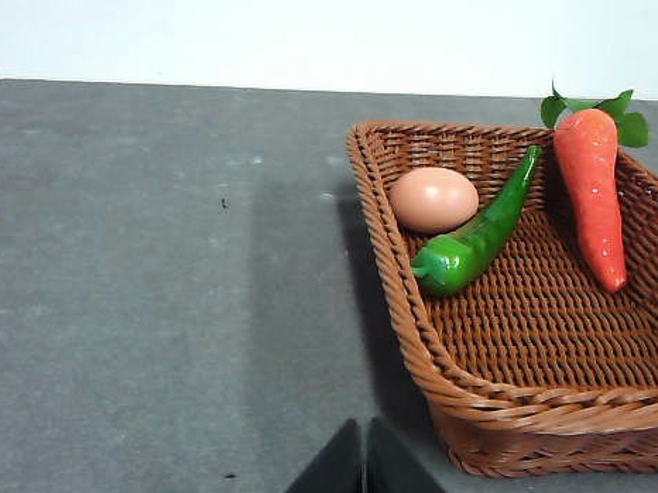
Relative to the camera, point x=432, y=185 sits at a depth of 41.1 cm.
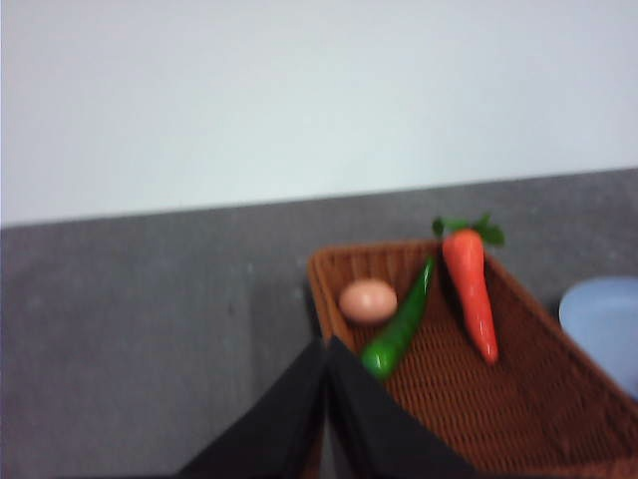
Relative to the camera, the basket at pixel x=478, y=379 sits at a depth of 40.0 cm.
